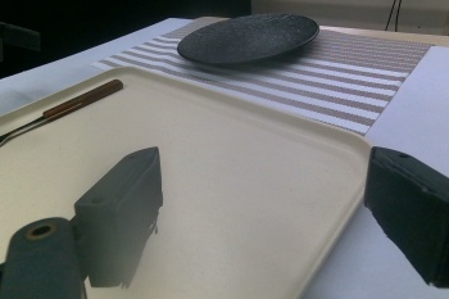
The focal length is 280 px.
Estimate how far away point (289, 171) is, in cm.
20.2
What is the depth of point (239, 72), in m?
0.357
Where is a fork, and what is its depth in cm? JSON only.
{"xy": [73, 104], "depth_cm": 33.2}
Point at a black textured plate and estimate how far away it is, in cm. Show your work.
Pixel: (243, 39)
Opposite edges: (179, 53), (316, 24)
Apparent size = √((316 − 179)² + (53 − 24)²) = 140 px
Real size ≈ 20.0 cm
Depth = focal length × real size ÷ apparent size = 280 × 20.0 ÷ 140 = 40.0 cm
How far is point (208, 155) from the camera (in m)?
0.230
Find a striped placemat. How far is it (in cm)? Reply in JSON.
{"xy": [331, 82], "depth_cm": 30.4}
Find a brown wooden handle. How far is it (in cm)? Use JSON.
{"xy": [113, 86], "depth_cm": 35.6}
